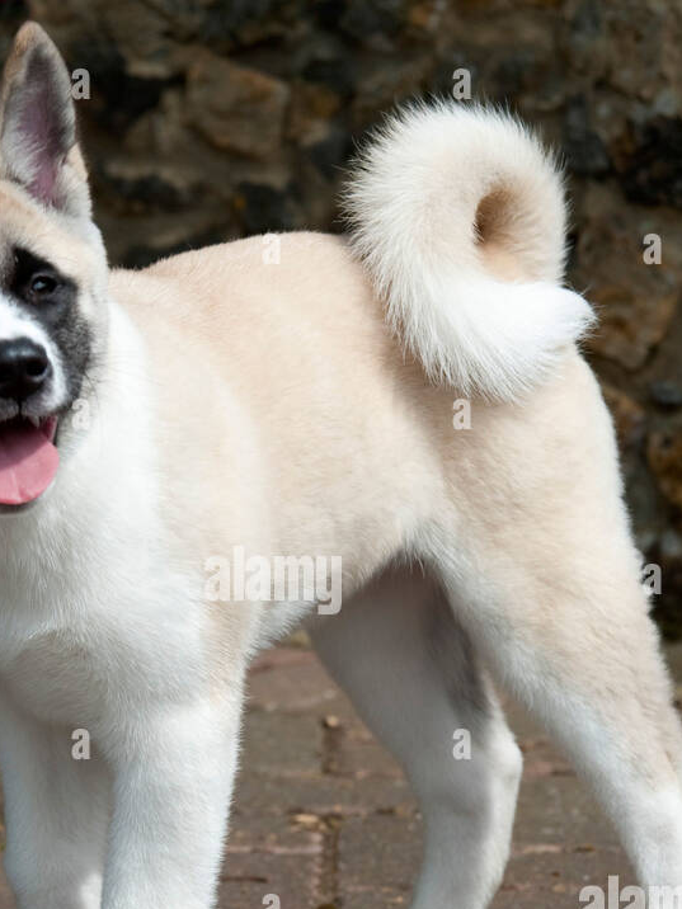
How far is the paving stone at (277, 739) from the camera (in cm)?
504.3
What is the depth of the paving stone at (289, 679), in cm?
543.8
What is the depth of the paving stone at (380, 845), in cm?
441.8
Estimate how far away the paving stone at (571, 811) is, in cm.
459.0
